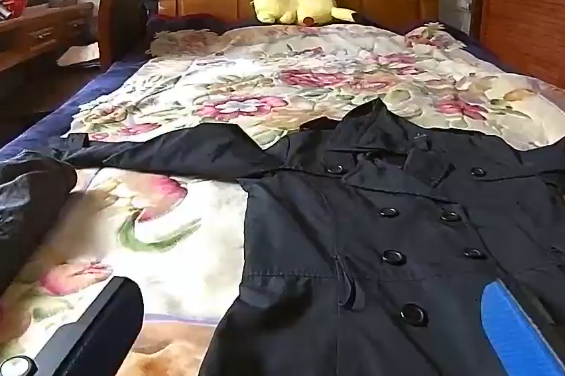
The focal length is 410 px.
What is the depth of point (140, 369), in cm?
25.7
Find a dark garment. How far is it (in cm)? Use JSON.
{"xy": [380, 224], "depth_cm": 46.2}
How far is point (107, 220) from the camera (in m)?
0.464
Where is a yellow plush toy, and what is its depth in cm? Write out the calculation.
Pixel: (288, 3)
Edge pixels: (253, 6), (335, 3)
Apparent size = sqrt((335 - 253)**2 + (6 - 3)**2) = 82 px
True size ~ 36.5 cm
Depth = focal length * true size / apparent size = 410 * 36.5 / 82 = 182.5 cm
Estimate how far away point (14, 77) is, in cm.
131.0
